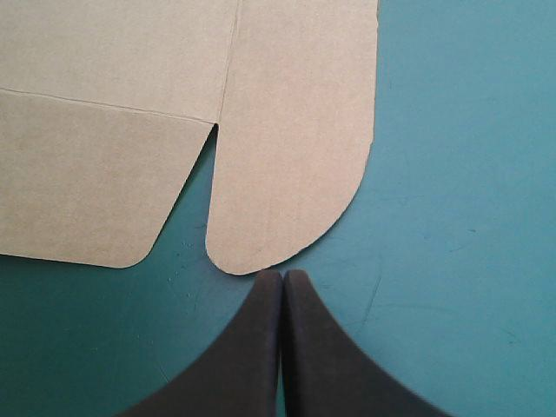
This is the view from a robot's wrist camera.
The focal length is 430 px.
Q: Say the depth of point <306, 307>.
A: 0.096 m
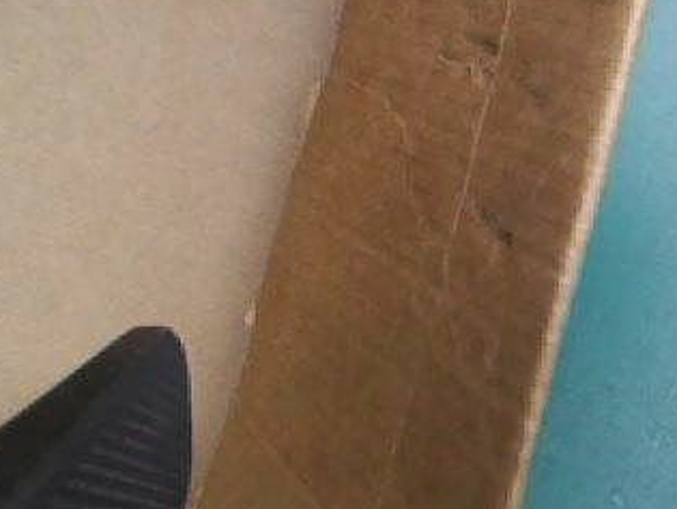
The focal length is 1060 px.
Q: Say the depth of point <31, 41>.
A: 0.262 m
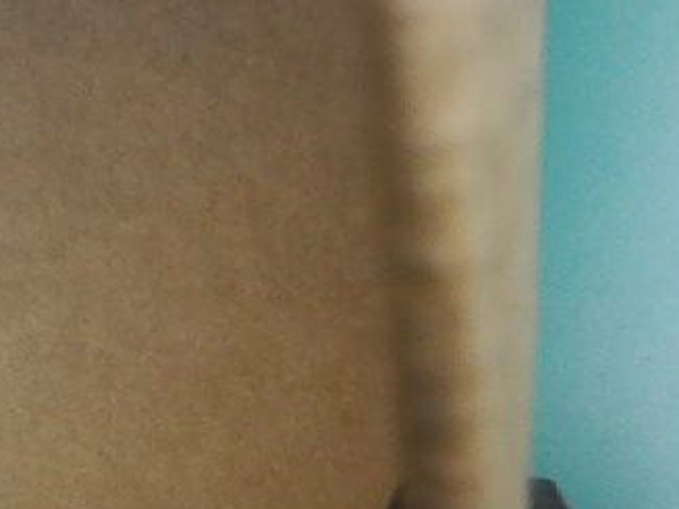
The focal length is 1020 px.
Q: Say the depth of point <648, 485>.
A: 0.342 m
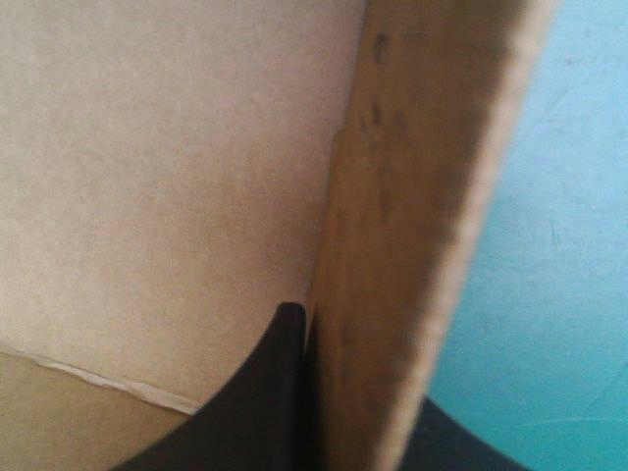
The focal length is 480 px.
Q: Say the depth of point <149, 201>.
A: 0.172 m
